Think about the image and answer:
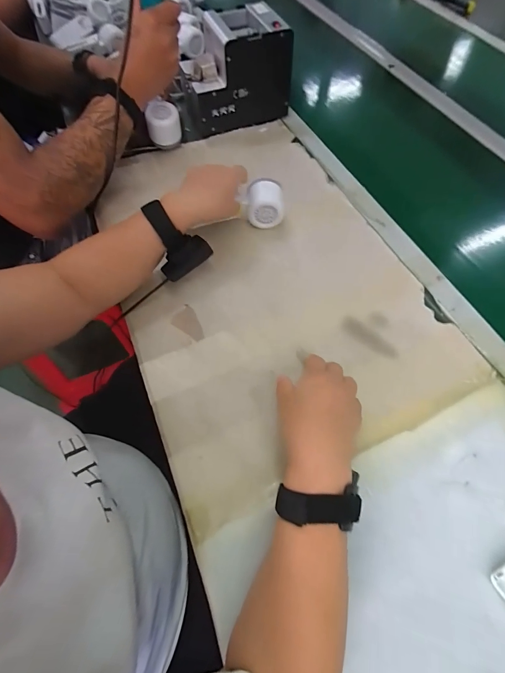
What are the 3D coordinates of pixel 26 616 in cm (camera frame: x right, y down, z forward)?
(-12.0, 14.9, 17.7)

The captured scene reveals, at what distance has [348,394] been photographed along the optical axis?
1.116 feet

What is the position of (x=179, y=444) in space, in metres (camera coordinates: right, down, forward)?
(-0.082, 0.121, 0.374)

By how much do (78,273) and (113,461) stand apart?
23.0 cm

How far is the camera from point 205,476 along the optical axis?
1.170 feet

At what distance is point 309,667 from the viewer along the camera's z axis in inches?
9.03

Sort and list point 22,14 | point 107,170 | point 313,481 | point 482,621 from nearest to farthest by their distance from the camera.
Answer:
point 313,481 → point 482,621 → point 107,170 → point 22,14

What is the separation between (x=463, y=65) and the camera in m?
0.954

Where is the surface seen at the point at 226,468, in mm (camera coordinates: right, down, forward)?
(-28, 143, 361)

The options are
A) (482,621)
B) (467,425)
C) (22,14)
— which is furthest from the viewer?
(22,14)

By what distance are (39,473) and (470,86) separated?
132.4 cm

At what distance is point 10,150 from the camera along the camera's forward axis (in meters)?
0.413

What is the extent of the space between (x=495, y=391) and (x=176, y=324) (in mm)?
404

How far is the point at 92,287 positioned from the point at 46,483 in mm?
215

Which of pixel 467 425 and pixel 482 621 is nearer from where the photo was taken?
pixel 482 621

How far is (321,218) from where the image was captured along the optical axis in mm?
544

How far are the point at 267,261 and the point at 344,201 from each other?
0.592 ft

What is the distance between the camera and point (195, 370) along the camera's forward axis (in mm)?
414

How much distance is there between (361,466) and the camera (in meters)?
0.362

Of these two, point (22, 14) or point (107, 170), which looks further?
point (22, 14)

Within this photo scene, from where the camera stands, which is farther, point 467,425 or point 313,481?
point 467,425

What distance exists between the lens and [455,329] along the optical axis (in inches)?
17.38

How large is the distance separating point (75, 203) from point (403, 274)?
1.584ft
